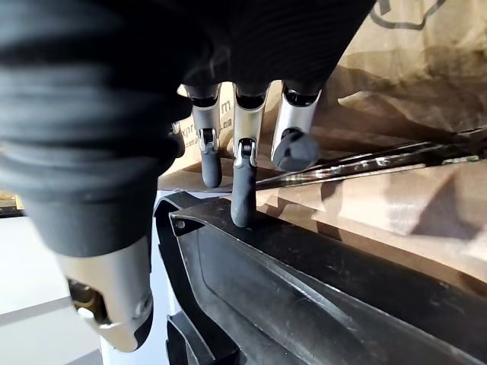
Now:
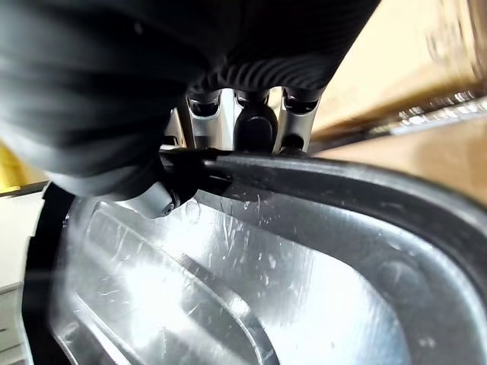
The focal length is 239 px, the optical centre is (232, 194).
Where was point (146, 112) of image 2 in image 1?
on the gripper
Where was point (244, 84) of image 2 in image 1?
on the gripper
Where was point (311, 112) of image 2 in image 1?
on the gripper
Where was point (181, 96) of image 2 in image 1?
on the gripper
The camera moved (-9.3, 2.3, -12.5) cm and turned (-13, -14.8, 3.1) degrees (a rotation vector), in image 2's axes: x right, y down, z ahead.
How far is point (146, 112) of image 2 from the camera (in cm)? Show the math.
In image 1: it moves with the camera, so can't triangulate
Estimated depth ≈ 5.7 cm
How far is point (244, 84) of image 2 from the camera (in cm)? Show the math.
In image 1: it moves with the camera, so can't triangulate
Estimated depth ≈ 8.1 cm
